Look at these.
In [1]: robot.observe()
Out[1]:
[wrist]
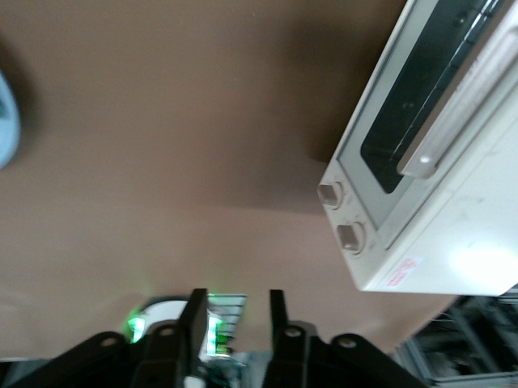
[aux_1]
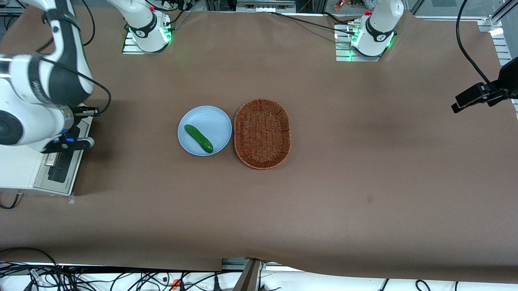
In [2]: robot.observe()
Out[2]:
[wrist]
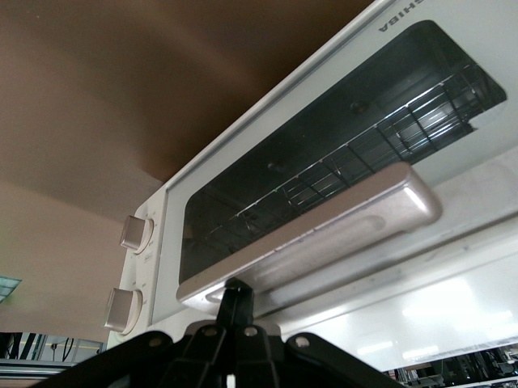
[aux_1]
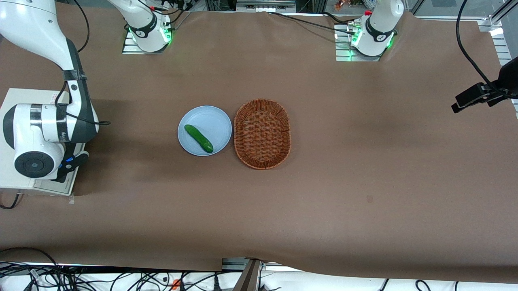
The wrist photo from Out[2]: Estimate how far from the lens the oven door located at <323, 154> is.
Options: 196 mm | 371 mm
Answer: 196 mm
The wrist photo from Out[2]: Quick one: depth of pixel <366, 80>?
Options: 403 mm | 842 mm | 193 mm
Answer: 193 mm
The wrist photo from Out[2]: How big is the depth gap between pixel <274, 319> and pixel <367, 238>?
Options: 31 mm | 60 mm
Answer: 31 mm
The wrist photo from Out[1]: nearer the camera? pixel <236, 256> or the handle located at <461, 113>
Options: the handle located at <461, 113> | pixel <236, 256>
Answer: the handle located at <461, 113>
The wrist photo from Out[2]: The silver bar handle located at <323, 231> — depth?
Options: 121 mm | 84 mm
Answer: 121 mm
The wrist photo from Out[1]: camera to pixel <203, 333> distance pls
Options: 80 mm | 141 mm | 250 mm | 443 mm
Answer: 141 mm
